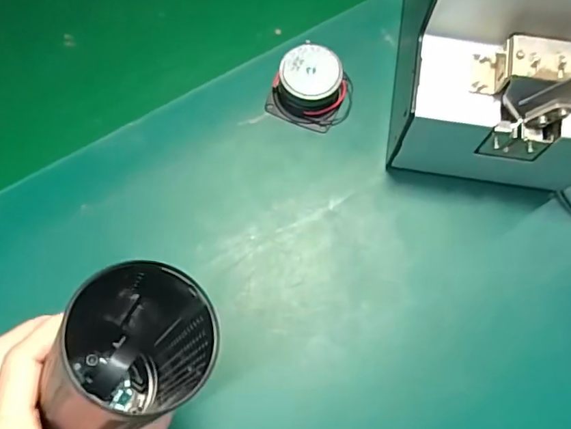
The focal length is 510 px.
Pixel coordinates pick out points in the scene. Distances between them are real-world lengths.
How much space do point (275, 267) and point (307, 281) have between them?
23 mm

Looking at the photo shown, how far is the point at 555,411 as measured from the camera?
332 millimetres

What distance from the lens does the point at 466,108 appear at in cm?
30.1

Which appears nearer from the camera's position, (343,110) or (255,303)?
(255,303)

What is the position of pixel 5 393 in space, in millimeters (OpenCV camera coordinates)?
(-122, 78, 223)

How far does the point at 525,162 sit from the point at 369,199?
10.4 centimetres

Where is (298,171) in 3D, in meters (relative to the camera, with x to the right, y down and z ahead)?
(0.009, -0.032, 0.376)

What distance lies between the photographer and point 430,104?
0.986 feet

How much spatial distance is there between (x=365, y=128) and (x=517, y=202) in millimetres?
121

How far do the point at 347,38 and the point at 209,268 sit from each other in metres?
0.219

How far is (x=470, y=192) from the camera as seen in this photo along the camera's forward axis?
367 mm

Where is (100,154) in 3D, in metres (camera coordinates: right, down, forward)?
(-0.134, -0.043, 0.372)

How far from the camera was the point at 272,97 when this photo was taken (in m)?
0.391

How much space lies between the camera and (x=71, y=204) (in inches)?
14.33

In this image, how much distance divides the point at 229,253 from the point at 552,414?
9.28 inches

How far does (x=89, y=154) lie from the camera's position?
372 millimetres

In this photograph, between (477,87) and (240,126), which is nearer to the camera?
(477,87)

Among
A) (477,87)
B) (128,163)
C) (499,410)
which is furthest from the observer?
(128,163)

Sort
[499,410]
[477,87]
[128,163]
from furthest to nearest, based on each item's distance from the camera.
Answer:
[128,163] → [499,410] → [477,87]

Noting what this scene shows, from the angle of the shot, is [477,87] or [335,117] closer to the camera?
[477,87]

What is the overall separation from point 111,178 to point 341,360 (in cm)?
20.4

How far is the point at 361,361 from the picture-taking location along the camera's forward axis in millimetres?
337

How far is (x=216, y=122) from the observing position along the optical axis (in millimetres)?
384
